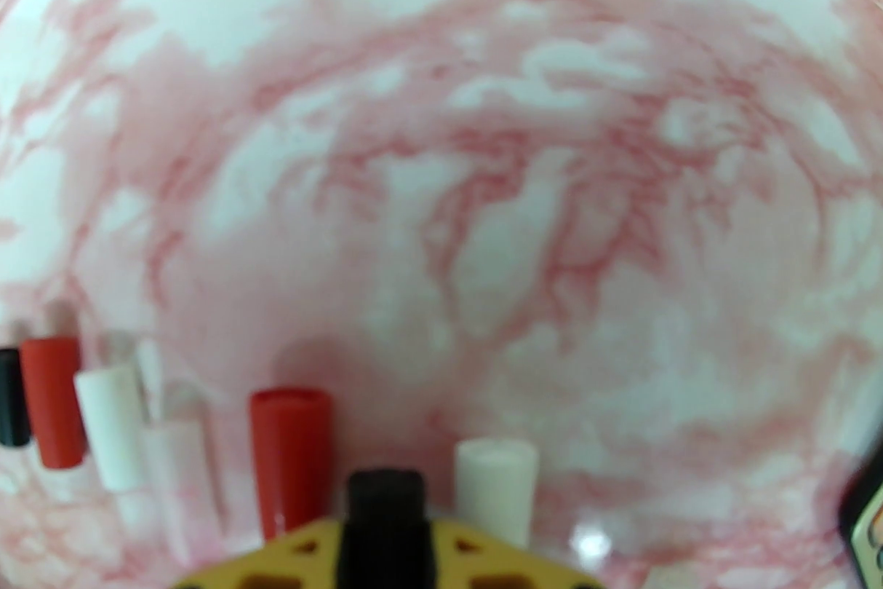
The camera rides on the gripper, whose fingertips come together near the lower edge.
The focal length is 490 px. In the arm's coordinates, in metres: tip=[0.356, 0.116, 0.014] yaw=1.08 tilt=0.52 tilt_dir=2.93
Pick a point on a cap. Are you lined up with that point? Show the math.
Cap: at (385, 560)
Going straight down, the gripper lands at: (400, 547)
Error right in the picture ≈ -0.001 m
Error up in the picture ≈ 0.002 m
Picture right, in the arm's axes = (cos(yaw), sin(yaw)) = (cos(1.08), sin(1.08)) = (0.471, 0.882)
Picture up, in the arm's axes = (-sin(yaw), cos(yaw)) = (-0.882, 0.471)
Move = error right × picture right + error up × picture up = -0.001 × (0.471, 0.882) + 0.002 × (-0.882, 0.471) = (-0.002, 0.000) m
Goal = tip + move = (0.356, 0.116) + (-0.002, 0.000) = (0.354, 0.116) m
Distance to move = √((-0.002)² + 0.000²) = 0.002 m
Lined up (within 0.02 m)? 0.002 < 0.02, so yes
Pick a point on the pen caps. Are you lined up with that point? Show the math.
Pen caps: at (54, 400)
Going straight down, the gripper lands at: (400, 547)
Error right in the picture ≈ -0.095 m
Error up in the picture ≈ 0.024 m
Picture right, in the arm's axes = (cos(yaw), sin(yaw)) = (cos(1.08), sin(1.08)) = (0.471, 0.882)
Picture up, in the arm's axes = (-sin(yaw), cos(yaw)) = (-0.882, 0.471)
Move = error right × picture right + error up × picture up = -0.095 × (0.471, 0.882) + 0.024 × (-0.882, 0.471) = (-0.066, -0.072) m
Goal = tip + move = (0.356, 0.116) + (-0.066, -0.072) = (0.290, 0.044) m
Distance to move = √((-0.066)² + (-0.072)²) = 0.098 m
Lined up (within 0.02 m)? 0.098 ≥ 0.02, so no
